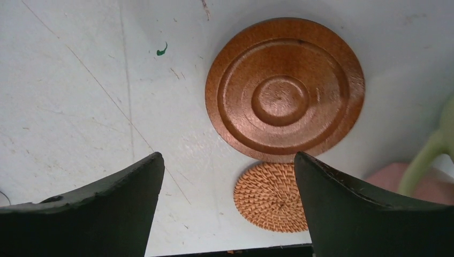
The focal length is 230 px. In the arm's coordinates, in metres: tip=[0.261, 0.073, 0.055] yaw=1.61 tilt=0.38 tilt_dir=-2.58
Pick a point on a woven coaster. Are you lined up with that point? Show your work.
Woven coaster: at (270, 195)
Where the gripper would land: (239, 122)
Offset right in the picture ~ 0.032 m
Offset up in the picture ~ -0.081 m
Picture right, in the arm's axes = (cos(yaw), sin(yaw)) = (cos(1.61), sin(1.61)) = (-0.039, 0.999)
Picture up, in the arm's axes = (-sin(yaw), cos(yaw)) = (-0.999, -0.039)
Move = offset right * picture right + offset up * picture up = 0.032 * (-0.039, 0.999) + (-0.081) * (-0.999, -0.039) = (0.080, 0.035) m
Target = tip + move = (0.261, 0.073) + (0.080, 0.035) = (0.341, 0.108) m
Distance to move = sqrt(0.080**2 + 0.035**2) = 0.087 m
Lined up (within 0.02 m)? 0.087 >= 0.02, so no
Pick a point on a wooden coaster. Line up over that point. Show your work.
Wooden coaster: at (284, 96)
Where the gripper would land: (239, 122)
Offset right in the picture ~ 0.033 m
Offset up in the picture ~ 0.025 m
Picture right, in the arm's axes = (cos(yaw), sin(yaw)) = (cos(1.61), sin(1.61)) = (-0.039, 0.999)
Picture up, in the arm's axes = (-sin(yaw), cos(yaw)) = (-0.999, -0.039)
Move = offset right * picture right + offset up * picture up = 0.033 * (-0.039, 0.999) + 0.025 * (-0.999, -0.039) = (-0.026, 0.032) m
Target = tip + move = (0.261, 0.073) + (-0.026, 0.032) = (0.235, 0.105) m
Distance to move = sqrt((-0.026)**2 + 0.032**2) = 0.041 m
Lined up before the move (within 0.02 m)? 0.041 >= 0.02, so no
